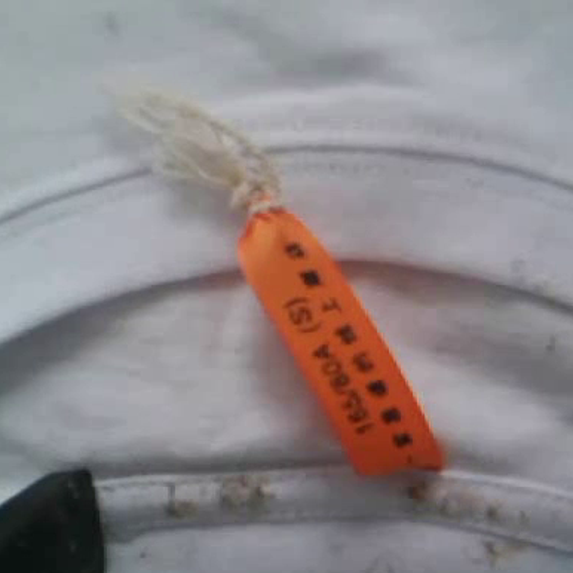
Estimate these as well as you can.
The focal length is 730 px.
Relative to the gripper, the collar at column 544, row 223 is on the right.
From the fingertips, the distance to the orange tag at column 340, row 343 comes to 3 cm.
